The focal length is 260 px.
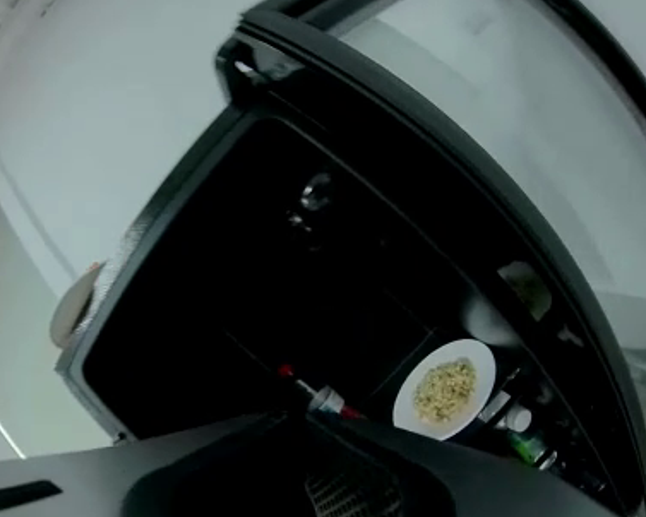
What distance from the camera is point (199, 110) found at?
53.6cm

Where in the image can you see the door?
[566,154]

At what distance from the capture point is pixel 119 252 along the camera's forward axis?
186 millimetres

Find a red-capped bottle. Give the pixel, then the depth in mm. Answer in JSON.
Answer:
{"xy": [317, 398], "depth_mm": 439}

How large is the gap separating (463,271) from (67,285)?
0.94m

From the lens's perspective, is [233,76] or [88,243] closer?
[233,76]

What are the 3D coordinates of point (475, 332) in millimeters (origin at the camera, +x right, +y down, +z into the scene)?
(188, 87, 289)

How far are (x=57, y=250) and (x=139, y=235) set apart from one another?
0.76 meters

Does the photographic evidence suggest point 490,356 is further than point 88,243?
No

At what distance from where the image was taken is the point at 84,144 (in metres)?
0.56

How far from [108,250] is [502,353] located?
0.84m

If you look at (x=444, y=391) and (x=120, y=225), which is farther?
(x=120, y=225)

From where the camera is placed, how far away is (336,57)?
0.13 metres

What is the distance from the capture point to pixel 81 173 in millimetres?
557

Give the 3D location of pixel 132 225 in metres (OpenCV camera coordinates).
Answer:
(-0.161, -0.032, 0.187)

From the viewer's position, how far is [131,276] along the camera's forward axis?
186 mm

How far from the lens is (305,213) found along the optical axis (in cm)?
24.2

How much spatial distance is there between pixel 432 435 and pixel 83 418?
3.808 feet

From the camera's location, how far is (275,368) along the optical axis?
469mm
